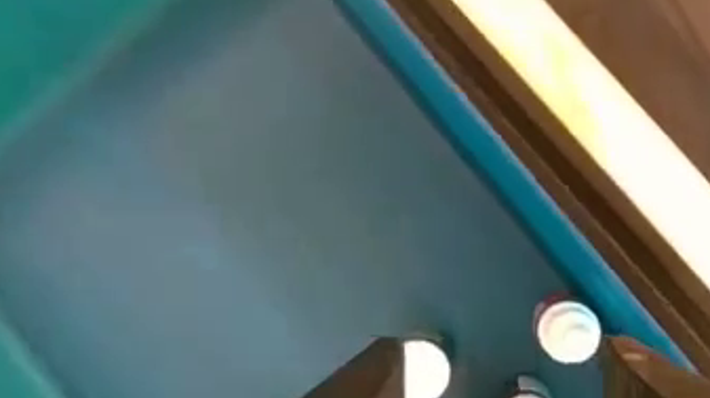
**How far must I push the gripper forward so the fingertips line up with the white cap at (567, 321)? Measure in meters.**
0.076 m

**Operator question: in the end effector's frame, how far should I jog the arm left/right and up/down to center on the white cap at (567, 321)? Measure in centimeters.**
right: 2.4 cm, then down: 3.1 cm

